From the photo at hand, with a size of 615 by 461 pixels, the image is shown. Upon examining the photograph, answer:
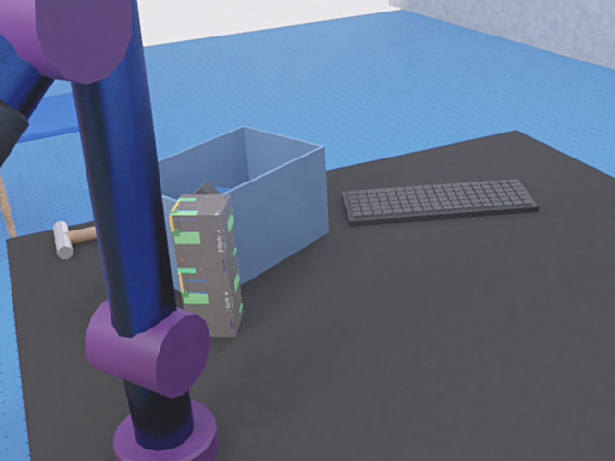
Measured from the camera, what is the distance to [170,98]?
4.405 metres

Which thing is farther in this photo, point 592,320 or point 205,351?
point 592,320

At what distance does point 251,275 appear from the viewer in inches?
48.95

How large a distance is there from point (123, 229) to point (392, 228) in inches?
28.93

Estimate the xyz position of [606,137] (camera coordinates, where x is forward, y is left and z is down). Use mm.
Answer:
(3481, -1396, -433)

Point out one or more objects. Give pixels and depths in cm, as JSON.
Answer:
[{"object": "keyboard", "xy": [437, 202], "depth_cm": 142.8}]

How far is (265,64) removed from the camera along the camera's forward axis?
495.7 cm

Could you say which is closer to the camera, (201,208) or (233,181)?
(201,208)

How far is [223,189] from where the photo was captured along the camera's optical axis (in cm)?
131.5

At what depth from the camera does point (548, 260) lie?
1.246m

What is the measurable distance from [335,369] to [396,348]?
97mm

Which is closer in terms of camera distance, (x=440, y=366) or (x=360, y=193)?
(x=440, y=366)

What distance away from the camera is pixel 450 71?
4.583 m

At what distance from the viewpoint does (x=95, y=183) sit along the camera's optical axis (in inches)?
28.09

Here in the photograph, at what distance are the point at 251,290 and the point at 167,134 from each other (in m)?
2.769

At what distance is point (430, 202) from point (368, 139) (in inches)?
87.65

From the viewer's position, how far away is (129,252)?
73.8cm

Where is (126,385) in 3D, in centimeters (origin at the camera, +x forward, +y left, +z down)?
(82.4, 20.0, 17.1)
